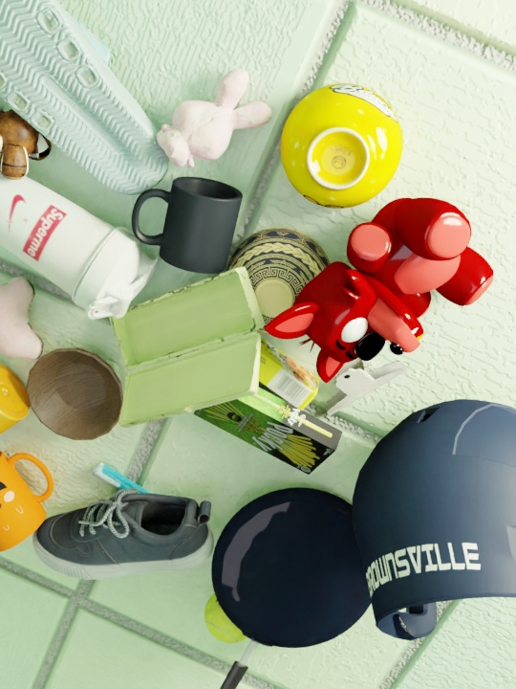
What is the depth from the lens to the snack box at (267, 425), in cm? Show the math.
Opposite edges: (196, 410), (312, 471)
Real size across the line of sight ≈ 14.4 cm
Size in the image = √((312 - 196)² + (471 - 410)²) = 131 px
Focal length ≈ 880 px
Depth = focal length × real size / size in the image = 880 × 14.4 / 131 = 96.7 cm
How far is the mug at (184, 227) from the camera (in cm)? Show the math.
Opposite edges: (131, 225), (236, 225)
Real size across the line of sight ≈ 10.5 cm
Size in the image = 236 - 131 = 105 px
Depth = focal length × real size / size in the image = 880 × 10.5 / 105 = 88.0 cm
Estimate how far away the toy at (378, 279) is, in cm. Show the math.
Opposite edges: (280, 338), (449, 202)
Real size across the line of sight ≈ 20.6 cm
Size in the image = √((449 - 280)² + (338 - 202)²) = 217 px
Depth = focal length × real size / size in the image = 880 × 20.6 / 217 = 83.5 cm
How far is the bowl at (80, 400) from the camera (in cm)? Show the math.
Opposite edges: (27, 393), (122, 393)
Real size across the line of sight ≈ 11.0 cm
Size in the image = 122 - 27 = 95 px
Depth = focal length × real size / size in the image = 880 × 11.0 / 95 = 101.9 cm
